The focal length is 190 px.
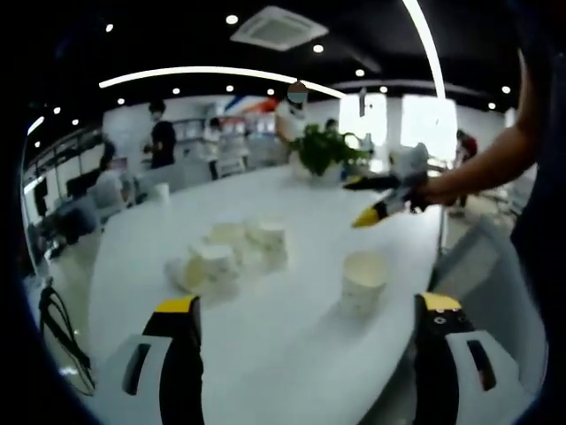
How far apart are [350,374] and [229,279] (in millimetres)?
242

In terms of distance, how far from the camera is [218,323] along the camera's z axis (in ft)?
0.81

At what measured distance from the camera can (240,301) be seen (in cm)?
29.7

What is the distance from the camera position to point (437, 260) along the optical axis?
36.8 centimetres

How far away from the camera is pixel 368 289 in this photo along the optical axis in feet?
0.75

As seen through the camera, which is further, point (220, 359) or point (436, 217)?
point (436, 217)

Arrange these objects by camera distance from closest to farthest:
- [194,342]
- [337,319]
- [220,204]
[194,342] → [337,319] → [220,204]

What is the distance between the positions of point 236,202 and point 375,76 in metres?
5.60

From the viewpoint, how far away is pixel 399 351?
7.54 inches

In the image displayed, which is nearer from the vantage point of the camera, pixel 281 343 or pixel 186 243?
pixel 281 343

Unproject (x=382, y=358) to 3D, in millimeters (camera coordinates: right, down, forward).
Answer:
(114, 192, 189)

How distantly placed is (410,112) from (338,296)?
5673 millimetres

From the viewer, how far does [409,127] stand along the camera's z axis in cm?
416.7

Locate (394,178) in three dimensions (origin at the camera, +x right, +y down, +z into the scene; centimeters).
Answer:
(19.0, -7.9, 33.9)

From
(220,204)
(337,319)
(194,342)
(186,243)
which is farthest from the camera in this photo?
(220,204)

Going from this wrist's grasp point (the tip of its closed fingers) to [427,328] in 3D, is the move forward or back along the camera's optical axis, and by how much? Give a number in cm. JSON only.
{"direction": "back", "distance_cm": 6.6}

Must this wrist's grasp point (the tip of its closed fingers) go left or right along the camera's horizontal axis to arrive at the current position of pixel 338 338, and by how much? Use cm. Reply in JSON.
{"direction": "right", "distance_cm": 5.9}

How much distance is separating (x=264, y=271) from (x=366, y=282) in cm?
21.3

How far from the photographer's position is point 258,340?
0.23 m

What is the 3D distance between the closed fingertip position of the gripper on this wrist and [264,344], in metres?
0.17

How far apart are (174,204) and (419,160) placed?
96.2 cm

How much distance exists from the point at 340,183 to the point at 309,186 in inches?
6.97

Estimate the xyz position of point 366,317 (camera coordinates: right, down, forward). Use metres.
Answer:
(0.107, 0.158, 0.260)

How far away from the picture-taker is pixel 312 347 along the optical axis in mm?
219

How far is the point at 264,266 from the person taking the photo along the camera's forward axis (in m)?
0.39

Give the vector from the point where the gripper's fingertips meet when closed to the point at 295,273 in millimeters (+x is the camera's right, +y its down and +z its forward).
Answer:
(-5, 59, 244)

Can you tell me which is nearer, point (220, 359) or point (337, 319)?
point (220, 359)
